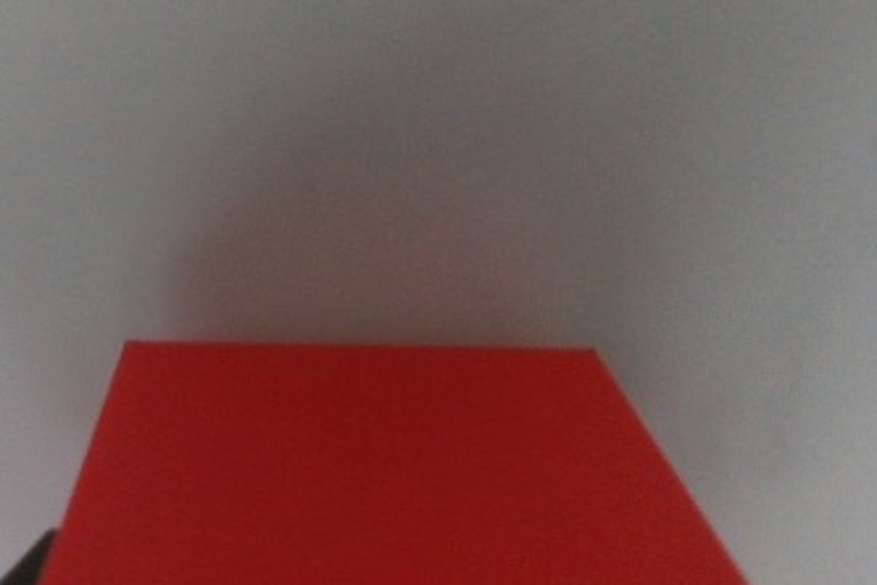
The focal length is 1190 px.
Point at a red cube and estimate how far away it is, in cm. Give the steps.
Pixel: (396, 546)
Opposite edges: (48, 562), (733, 562)
Span in the image = 733 - 48 = 685 px
Actual span ≈ 5.4 cm
Depth = focal length * actual span / span in the image = 1190 * 5.4 / 685 = 9.4 cm
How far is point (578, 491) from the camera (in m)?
0.107
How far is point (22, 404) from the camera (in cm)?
14.5
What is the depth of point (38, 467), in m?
0.148
